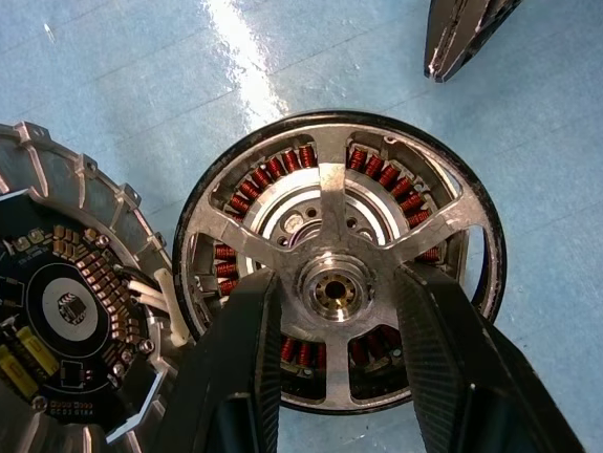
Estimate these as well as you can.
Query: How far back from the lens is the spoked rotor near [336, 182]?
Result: 10.0 cm
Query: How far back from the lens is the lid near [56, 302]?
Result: 9.5 cm
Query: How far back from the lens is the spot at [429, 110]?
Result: 18.2 cm
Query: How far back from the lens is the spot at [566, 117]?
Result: 17.7 cm
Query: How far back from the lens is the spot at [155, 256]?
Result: 11.7 cm
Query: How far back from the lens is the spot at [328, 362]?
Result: 10.4 cm
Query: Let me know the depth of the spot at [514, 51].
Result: 18.1 cm
